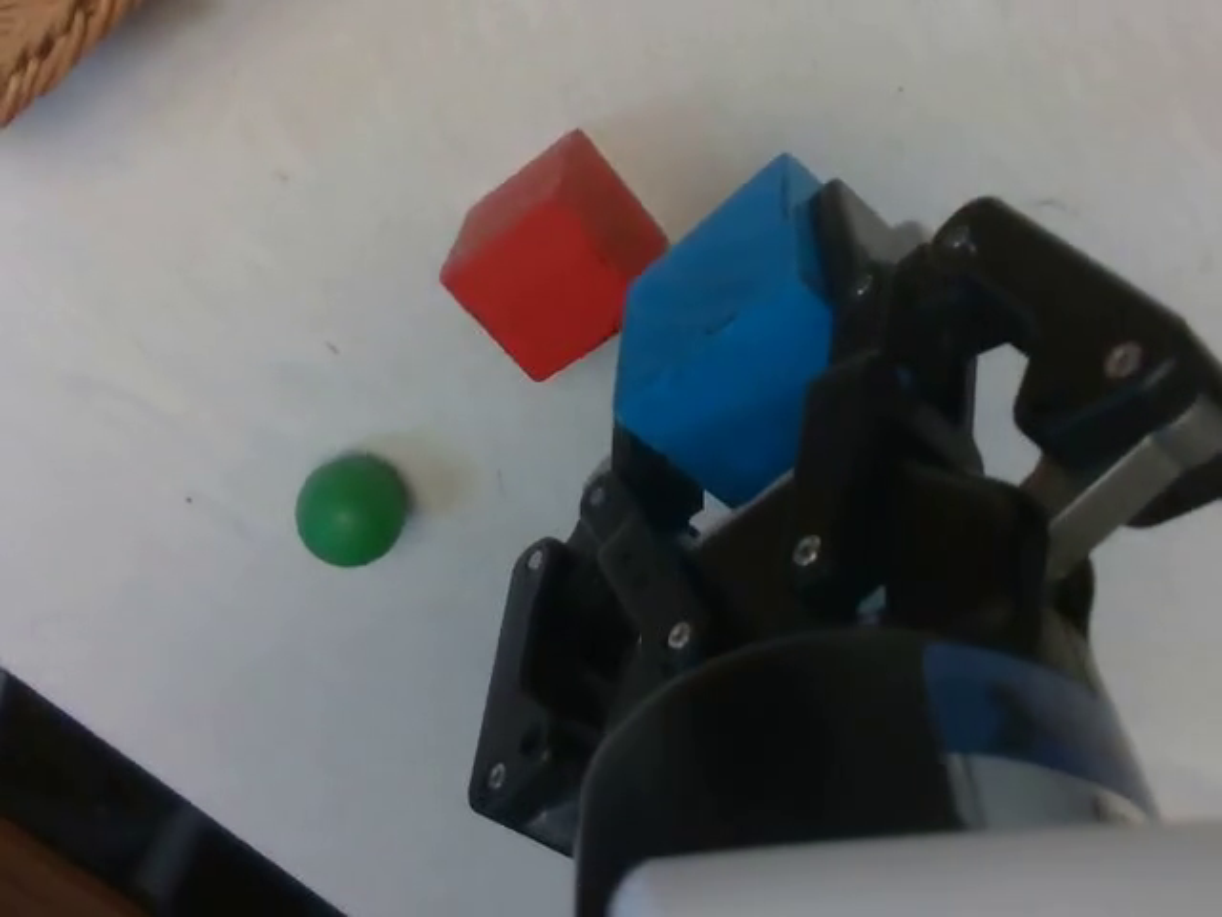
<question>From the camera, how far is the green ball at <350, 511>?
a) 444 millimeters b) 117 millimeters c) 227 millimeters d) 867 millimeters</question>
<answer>a</answer>
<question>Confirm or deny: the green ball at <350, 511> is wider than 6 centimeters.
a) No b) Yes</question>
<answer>a</answer>
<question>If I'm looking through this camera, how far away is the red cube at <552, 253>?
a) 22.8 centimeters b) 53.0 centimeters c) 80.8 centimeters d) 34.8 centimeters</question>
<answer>d</answer>
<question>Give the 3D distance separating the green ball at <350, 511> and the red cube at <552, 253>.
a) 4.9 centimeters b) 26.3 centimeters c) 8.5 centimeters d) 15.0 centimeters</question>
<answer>d</answer>
